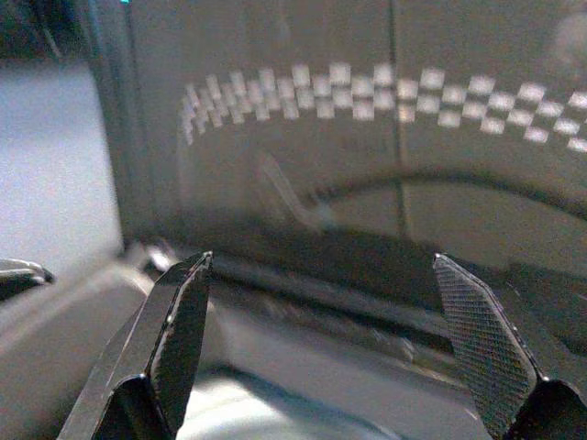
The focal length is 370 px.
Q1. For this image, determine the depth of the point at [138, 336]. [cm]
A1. 7.4 cm.

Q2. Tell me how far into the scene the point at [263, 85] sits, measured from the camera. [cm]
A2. 22.9 cm.

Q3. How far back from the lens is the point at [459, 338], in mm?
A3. 97 mm.

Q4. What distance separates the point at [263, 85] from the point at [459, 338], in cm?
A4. 18.4 cm.

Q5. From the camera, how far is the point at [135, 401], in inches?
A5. 2.6 in.

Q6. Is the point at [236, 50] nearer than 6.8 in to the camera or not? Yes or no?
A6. No.

